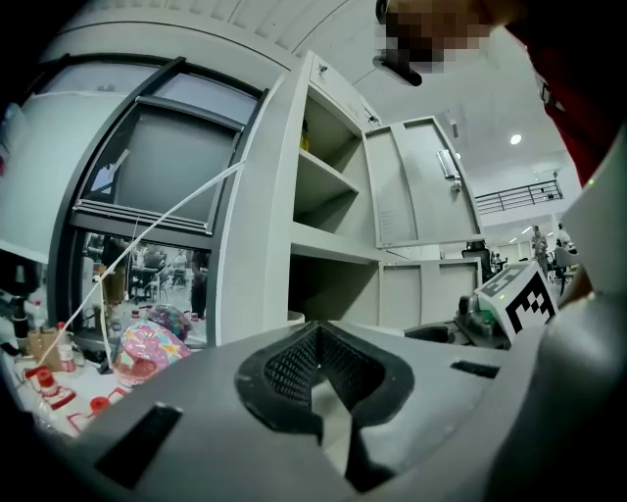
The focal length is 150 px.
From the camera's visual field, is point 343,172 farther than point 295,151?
Yes

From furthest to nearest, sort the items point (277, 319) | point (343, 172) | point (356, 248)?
point (343, 172) → point (356, 248) → point (277, 319)

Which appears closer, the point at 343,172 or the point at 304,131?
the point at 304,131

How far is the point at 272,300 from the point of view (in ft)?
0.524

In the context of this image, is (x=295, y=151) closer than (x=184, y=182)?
Yes

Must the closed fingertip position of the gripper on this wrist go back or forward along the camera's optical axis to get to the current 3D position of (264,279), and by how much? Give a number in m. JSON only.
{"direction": "forward", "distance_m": 0.051}

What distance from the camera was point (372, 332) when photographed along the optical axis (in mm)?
82

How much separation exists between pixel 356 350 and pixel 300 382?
0.042 m

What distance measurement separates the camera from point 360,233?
1.371 feet

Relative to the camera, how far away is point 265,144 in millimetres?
295

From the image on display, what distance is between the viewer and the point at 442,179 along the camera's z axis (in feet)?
0.966

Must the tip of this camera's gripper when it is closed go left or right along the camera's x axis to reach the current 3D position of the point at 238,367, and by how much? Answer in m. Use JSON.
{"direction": "left", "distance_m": 0.040}

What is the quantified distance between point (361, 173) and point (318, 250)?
364 mm

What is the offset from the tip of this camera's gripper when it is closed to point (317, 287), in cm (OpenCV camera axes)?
(0.1, 8.0, 39.8)

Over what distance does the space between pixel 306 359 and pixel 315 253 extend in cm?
16.2

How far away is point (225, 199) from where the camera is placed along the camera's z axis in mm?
752

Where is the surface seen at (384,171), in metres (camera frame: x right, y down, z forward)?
(0.205, -0.234, 0.385)

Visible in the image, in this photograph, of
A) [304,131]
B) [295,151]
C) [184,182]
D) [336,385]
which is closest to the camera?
[336,385]

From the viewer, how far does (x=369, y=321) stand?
348 mm

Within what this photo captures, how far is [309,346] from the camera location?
0.087 metres

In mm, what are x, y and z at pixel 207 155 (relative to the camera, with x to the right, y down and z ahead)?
(-711, -621, 744)

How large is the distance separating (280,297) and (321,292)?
0.342m

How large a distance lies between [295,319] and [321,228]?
0.347 meters

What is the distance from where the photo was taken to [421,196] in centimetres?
31.4

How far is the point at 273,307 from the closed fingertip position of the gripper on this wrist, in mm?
75

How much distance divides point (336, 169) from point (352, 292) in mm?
461

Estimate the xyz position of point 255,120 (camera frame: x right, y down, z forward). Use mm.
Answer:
(-477, -1029, 899)
